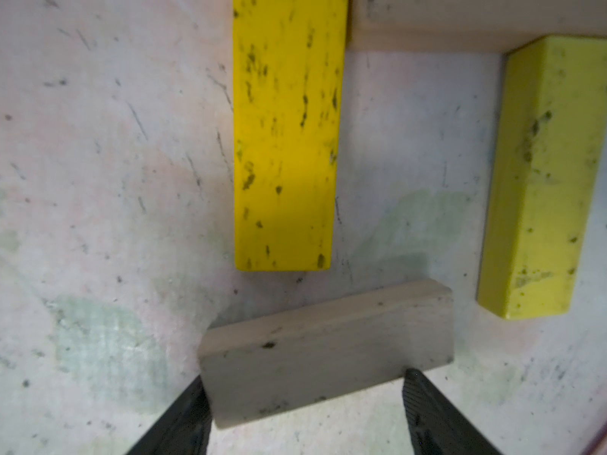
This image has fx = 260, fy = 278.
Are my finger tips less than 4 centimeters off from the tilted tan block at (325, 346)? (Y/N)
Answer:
Y.
